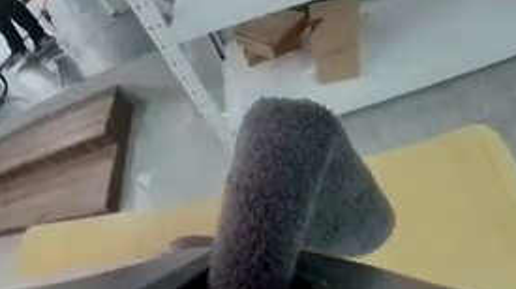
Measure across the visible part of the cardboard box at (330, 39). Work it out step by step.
Real span: about 15.9 cm
Endpoints: (310, 41), (359, 38)
Apparent span = sqrt((359 - 310)^2 + (41 - 38)^2) = 49 px
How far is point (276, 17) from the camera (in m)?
1.185
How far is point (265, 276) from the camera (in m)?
0.070
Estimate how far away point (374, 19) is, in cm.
117.6
